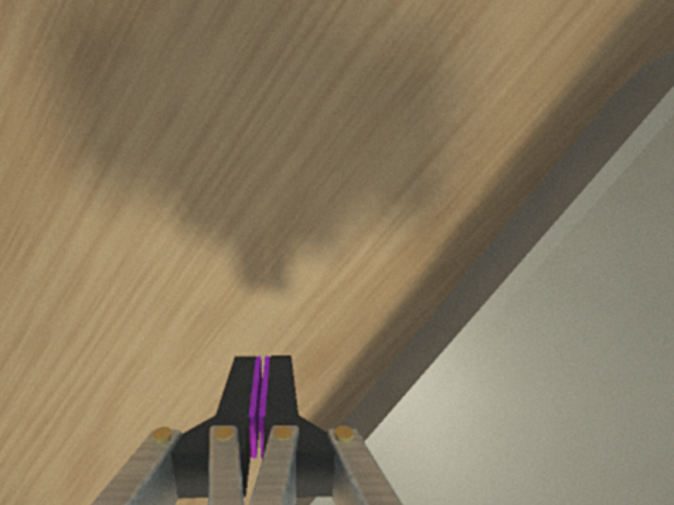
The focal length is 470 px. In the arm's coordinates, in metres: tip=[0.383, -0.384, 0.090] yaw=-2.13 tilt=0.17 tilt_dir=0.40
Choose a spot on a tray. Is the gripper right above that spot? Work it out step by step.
Tray: pixel (633, 371)
Spot straight below the gripper: (282, 328)
Offset right in the image: about 0.131 m
Offset up in the image: about -0.008 m
Image right, in the arm's axes = (cos(yaw), sin(yaw)) = (cos(-2.13), sin(-2.13)) = (-0.531, -0.848)
Image up, in the arm's axes = (-sin(yaw), cos(yaw)) = (0.848, -0.531)
Move = offset right * image right + offset up * image up = 0.131 * (-0.531, -0.848) + (-0.008) * (0.848, -0.531) = (-0.076, -0.107) m
Goal = tip + move = (0.383, -0.384) + (-0.076, -0.107) = (0.307, -0.491) m
Distance to move = sqrt((-0.076)^2 + (-0.107)^2) = 0.131 m
Lined up (within 0.02 m)? 0.131 >= 0.02, so no
